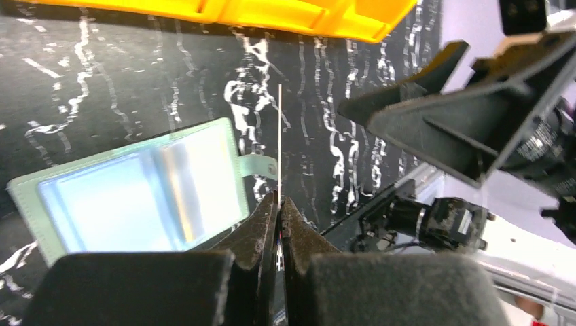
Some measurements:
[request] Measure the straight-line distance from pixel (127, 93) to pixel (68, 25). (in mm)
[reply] Approximately 51 millimeters.
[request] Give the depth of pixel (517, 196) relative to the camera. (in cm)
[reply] 63.6 centimeters, roughly.
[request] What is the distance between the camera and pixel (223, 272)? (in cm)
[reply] Looks like 3.5 centimeters.
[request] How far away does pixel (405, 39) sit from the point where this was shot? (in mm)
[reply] I'd estimate 492 millimeters.
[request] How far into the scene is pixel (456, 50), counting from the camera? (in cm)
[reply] Looks like 24.5 centimeters.
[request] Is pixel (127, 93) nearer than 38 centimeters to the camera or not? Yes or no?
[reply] yes
